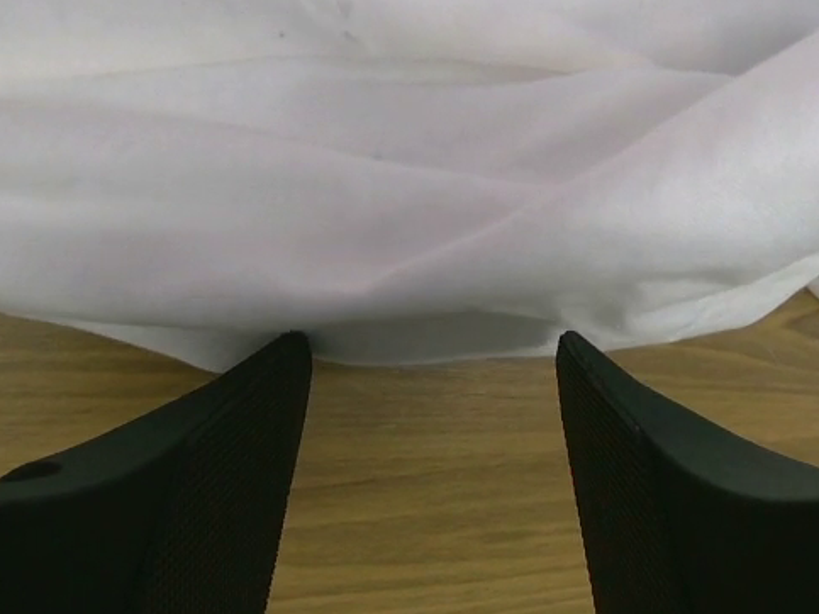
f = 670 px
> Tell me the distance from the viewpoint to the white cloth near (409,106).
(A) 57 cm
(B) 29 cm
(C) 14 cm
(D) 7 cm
C
